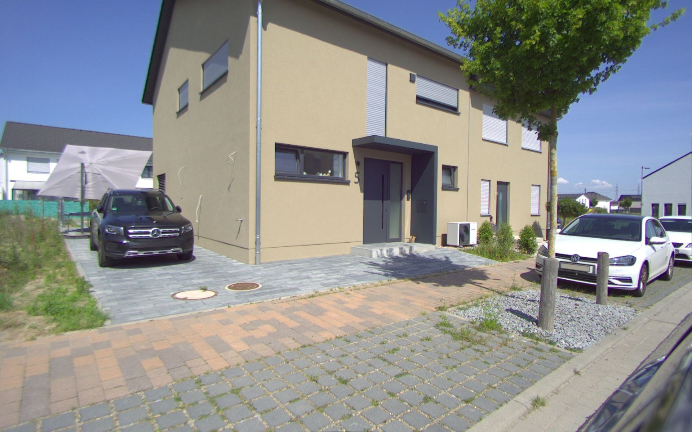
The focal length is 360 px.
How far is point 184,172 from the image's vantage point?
1248cm

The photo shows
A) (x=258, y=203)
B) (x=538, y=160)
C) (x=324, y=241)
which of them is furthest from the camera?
(x=538, y=160)

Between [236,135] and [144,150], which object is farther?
[144,150]

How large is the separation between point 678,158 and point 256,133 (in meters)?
60.4

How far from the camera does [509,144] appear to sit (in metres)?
14.9

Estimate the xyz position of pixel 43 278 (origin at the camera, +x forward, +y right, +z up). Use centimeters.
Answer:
(641, -533, -115)

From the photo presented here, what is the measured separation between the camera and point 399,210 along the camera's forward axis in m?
11.3

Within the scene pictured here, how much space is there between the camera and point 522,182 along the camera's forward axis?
1567 centimetres

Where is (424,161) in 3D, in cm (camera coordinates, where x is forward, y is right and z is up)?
(1090, 253, 147)

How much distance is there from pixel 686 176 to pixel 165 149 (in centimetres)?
6060

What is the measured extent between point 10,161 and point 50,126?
8200mm

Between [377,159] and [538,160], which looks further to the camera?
[538,160]

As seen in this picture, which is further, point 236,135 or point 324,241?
point 324,241

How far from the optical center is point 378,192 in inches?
418

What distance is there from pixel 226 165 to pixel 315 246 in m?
3.06

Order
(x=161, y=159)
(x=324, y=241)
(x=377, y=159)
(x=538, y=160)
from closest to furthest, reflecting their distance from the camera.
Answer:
1. (x=324, y=241)
2. (x=377, y=159)
3. (x=161, y=159)
4. (x=538, y=160)

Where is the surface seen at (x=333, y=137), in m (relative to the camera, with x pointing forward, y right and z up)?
(9.39, -0.21, 1.89)

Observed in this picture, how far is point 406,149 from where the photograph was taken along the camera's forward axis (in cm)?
1064

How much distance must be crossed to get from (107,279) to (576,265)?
867 cm

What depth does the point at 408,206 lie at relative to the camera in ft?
36.9

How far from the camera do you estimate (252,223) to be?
318 inches

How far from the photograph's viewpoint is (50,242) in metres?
10.2

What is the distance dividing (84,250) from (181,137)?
4933 mm
